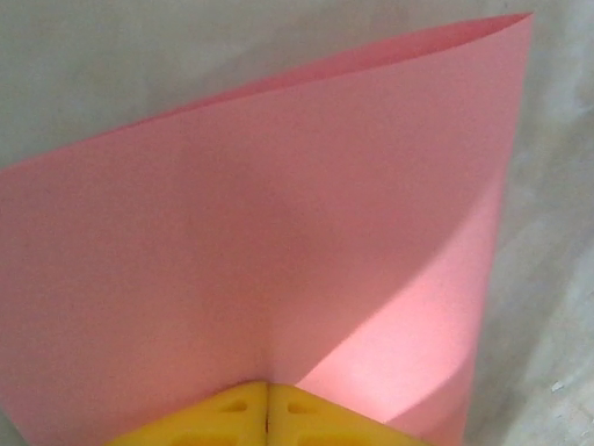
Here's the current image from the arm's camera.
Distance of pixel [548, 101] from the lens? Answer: 11.1 cm.
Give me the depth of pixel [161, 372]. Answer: 7.5 cm.
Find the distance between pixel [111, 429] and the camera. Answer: 7.4 cm.
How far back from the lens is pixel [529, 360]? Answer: 16.4 cm.
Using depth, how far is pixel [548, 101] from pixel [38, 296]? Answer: 11.3 cm.
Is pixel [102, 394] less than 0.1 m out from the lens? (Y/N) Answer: Y.
